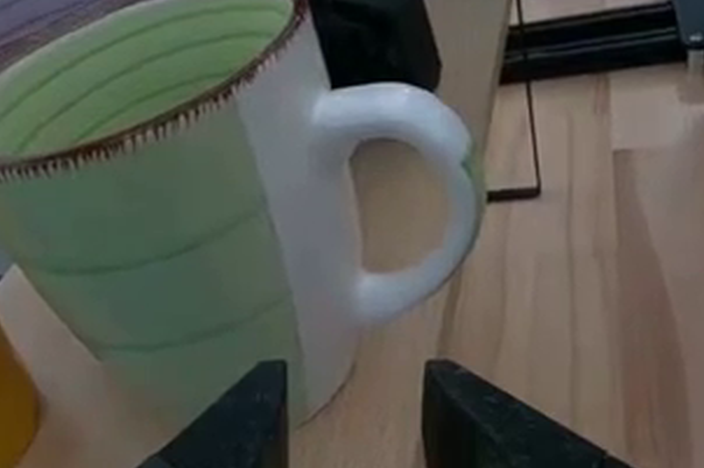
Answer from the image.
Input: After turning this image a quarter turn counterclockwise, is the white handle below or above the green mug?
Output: Above.
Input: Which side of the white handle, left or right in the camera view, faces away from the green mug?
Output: Right.
